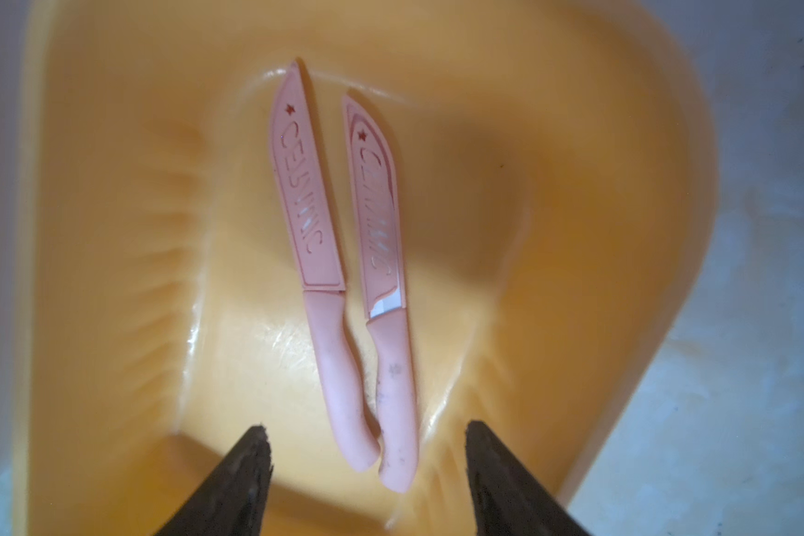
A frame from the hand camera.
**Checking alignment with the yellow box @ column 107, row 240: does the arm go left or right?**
Left.

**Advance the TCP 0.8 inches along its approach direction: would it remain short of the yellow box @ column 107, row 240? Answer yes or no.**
Yes.

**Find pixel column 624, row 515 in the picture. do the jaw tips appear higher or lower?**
Higher.

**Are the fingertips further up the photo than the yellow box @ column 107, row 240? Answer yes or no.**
No.

